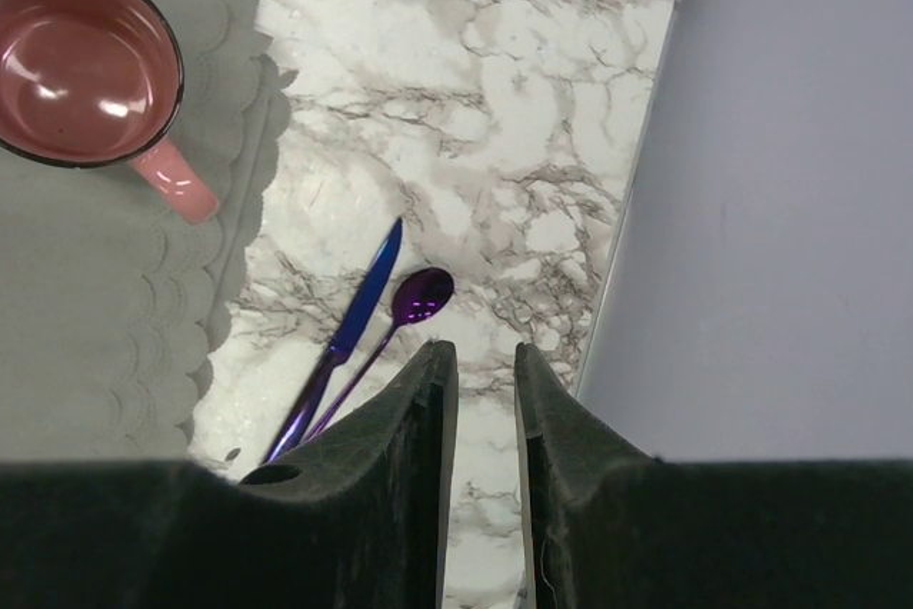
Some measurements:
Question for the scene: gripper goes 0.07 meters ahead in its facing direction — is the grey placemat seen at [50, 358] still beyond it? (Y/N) Y.
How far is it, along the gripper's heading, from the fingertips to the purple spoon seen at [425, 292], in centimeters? 21.2 centimeters.
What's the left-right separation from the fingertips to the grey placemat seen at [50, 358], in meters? Left by 0.264 meters.
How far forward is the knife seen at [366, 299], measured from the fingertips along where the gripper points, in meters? 0.206 meters.
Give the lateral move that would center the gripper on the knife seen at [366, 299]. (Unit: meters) Left by 0.100 meters.
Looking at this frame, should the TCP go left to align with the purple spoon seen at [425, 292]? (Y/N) Y.
